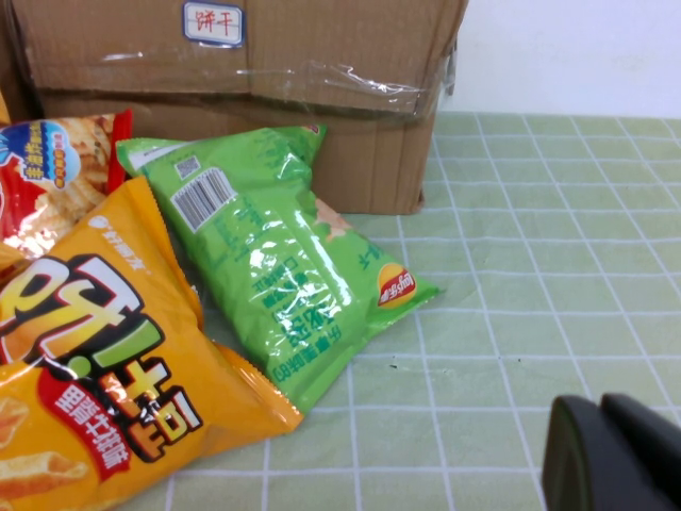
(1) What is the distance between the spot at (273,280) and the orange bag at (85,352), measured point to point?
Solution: Measured in 3D, the distance from the spot at (273,280) to the orange bag at (85,352) is 11.1 centimetres.
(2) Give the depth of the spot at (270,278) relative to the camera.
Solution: From where the picture was taken, the spot at (270,278) is about 36.4 centimetres away.
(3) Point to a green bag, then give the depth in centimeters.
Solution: (278,256), 36.7 centimetres
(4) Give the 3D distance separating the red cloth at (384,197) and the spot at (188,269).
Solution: I can't spot any red cloth.
